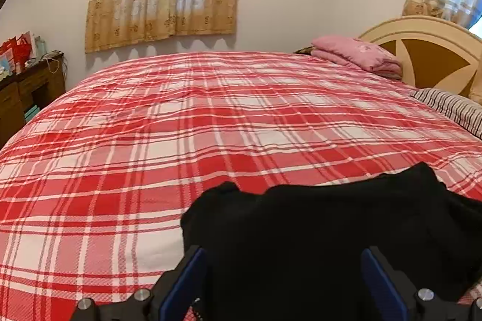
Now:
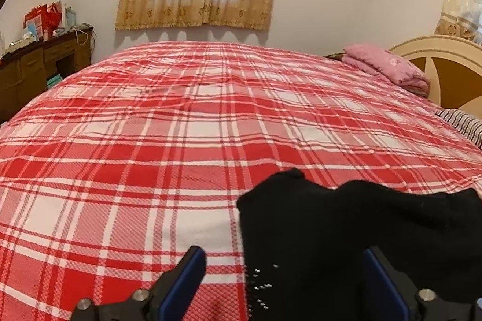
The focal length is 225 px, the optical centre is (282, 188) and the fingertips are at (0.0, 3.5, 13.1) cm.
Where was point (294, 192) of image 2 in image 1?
[224, 208]
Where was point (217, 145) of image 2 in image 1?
[174, 164]
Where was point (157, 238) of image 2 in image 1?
[121, 261]
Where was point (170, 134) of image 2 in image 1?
[131, 159]
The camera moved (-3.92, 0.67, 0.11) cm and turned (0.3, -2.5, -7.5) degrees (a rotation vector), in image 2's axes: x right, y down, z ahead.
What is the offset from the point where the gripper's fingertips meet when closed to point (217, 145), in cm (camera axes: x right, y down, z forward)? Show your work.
Same point in image 1: (174, 164)
Lens distortion: too large to triangulate
Estimated depth ≈ 25.3 cm
Right of the camera ≈ -7.5 cm
Down from the camera ≈ -5.0 cm
Offset = (right, down, depth) - fingertips = (-7.5, -5.0, 25.3) - (0.0, 3.5, 13.1) = (-7.5, -8.5, 12.2) cm
If I closed now, would that point be between the fingertips? no
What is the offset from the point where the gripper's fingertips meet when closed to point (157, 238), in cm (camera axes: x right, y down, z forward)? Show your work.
Same point in image 1: (121, 261)
Lens distortion: too large to triangulate
Estimated depth ≈ 14.9 cm
Right of the camera ≈ -9.5 cm
Down from the camera ≈ 3.8 cm
Offset = (right, down, depth) - fingertips = (-9.5, 3.8, 14.9) - (0.0, 3.5, 13.1) = (-9.5, 0.3, 1.8) cm
If I closed now, would that point be between the fingertips? no
